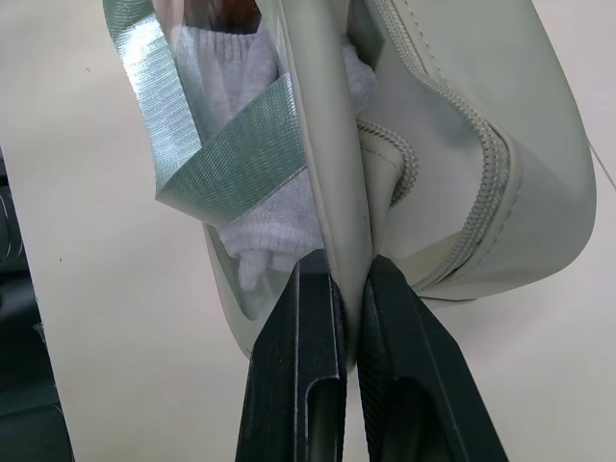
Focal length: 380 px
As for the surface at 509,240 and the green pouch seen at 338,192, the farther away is the surface at 509,240.
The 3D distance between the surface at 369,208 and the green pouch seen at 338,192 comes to 1.3 cm.
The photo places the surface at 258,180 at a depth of 10.6 cm.
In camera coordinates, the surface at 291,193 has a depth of 11.2 cm.
